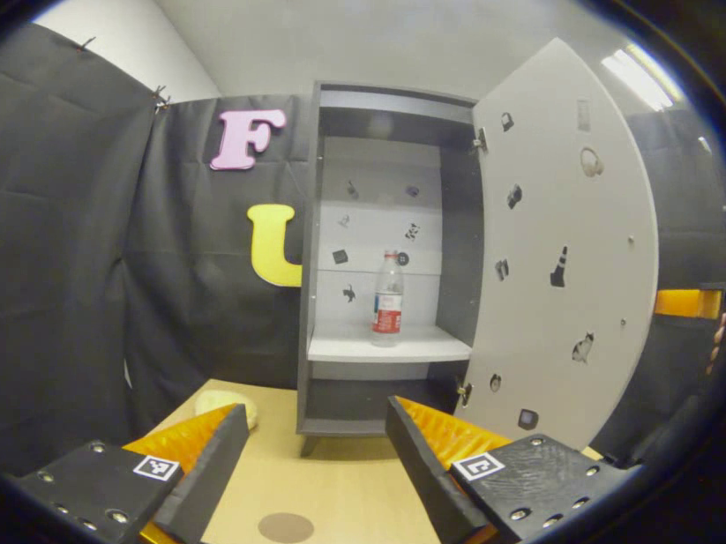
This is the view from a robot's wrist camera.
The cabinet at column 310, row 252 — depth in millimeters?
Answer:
500 mm
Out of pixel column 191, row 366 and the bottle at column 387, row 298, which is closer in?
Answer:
the bottle at column 387, row 298
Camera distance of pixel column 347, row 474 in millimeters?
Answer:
496 mm
